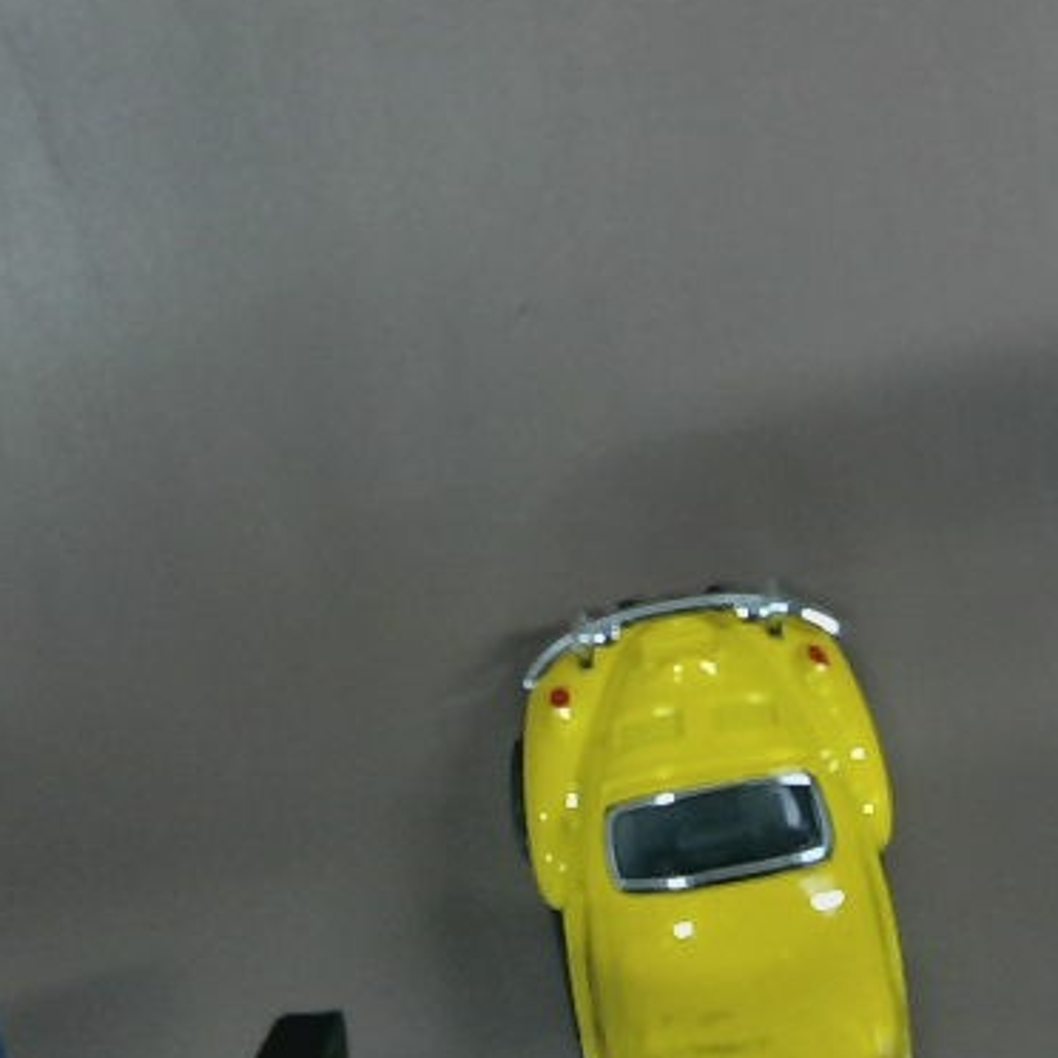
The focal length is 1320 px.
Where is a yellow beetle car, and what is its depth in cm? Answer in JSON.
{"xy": [701, 783], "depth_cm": 15.4}
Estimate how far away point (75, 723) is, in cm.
18.0
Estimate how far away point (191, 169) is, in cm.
16.5
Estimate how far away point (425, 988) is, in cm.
19.0
